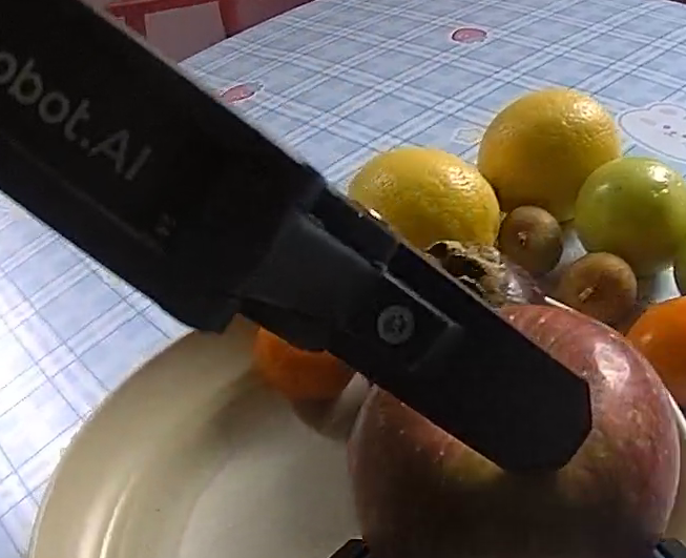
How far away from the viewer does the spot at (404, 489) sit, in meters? 0.119 meters.
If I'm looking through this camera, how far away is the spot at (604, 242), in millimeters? 274 millimeters.
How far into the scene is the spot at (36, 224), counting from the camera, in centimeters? 42.9 centimeters.
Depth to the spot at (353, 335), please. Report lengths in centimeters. 10.6 centimeters.
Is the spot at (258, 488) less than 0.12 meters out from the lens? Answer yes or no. No.
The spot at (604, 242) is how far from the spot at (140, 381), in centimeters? 17.2 centimeters.
